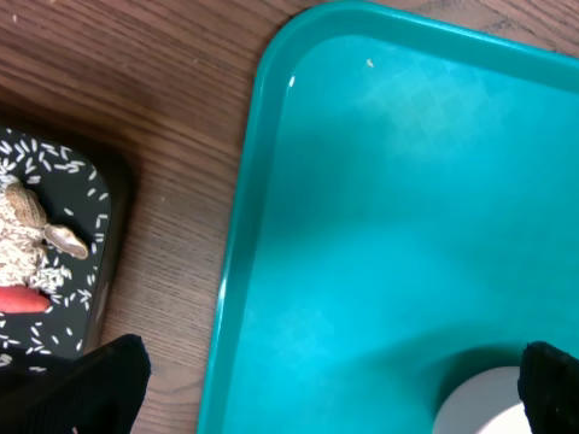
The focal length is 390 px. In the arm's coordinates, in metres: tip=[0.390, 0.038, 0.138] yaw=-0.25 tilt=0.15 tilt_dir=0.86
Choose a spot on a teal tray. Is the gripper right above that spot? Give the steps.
Teal tray: pixel (477, 211)
Going straight down, the gripper lands at: (318, 199)
Offset right in the picture ≈ 0.097 m
Offset up in the picture ≈ -0.008 m
Picture right, in the arm's axes = (cos(yaw), sin(yaw)) = (cos(-0.25), sin(-0.25)) = (0.969, -0.247)
Picture up, in the arm's axes = (-sin(yaw), cos(yaw)) = (0.247, 0.969)
Move = offset right · picture right + offset up · picture up = 0.097 · (0.969, -0.247) + (-0.008) · (0.247, 0.969) = (0.092, -0.032) m
Target = tip + move = (0.390, 0.038) + (0.092, -0.032) = (0.482, 0.006) m
Distance to move = √(0.092² + (-0.032)²) = 0.097 m
Lined up (within 0.02 m)? 0.097 ≥ 0.02, so no
